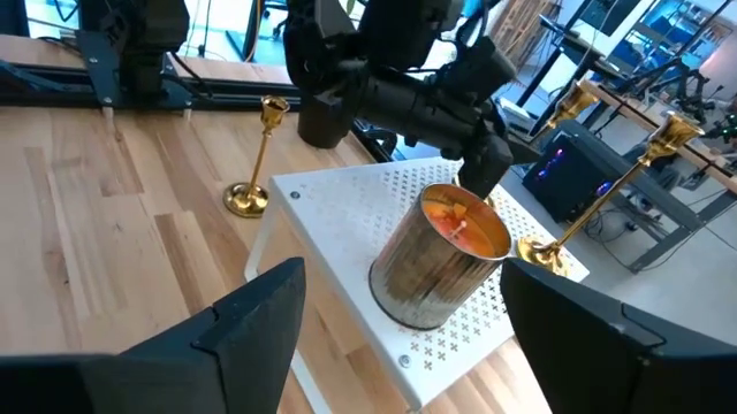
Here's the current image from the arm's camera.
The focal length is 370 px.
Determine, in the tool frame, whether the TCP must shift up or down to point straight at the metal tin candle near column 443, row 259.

Down.

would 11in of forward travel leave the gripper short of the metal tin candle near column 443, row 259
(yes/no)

No.

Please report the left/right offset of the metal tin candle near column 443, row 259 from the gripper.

34mm to the right.

